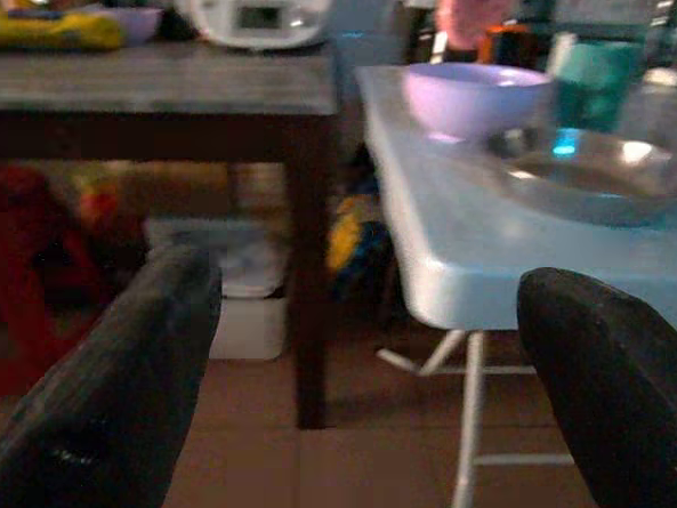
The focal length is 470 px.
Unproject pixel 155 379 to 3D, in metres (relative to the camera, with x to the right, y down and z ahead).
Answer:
(-0.026, 0.018, 0.067)

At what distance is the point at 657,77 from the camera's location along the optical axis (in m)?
0.817

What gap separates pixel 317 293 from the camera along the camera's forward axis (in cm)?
82.1

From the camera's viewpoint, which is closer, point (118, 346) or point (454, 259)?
point (118, 346)

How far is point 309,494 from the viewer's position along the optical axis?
895 mm

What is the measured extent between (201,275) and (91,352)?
26 mm

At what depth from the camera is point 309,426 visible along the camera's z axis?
1.018 meters

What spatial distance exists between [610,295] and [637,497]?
0.031 meters

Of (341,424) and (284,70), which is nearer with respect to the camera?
(284,70)

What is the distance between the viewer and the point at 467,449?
786 mm

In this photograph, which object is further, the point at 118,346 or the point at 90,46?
the point at 90,46

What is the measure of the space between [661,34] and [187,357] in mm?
1092

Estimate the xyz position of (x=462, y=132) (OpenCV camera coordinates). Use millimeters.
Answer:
(119, -116, 443)

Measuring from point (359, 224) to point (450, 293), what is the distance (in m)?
0.726

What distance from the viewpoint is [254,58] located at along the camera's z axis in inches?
34.47

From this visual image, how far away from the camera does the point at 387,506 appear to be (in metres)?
0.877

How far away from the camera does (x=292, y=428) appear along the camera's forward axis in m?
1.016

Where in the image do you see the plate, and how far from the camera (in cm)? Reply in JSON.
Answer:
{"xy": [593, 169], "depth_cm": 39.6}
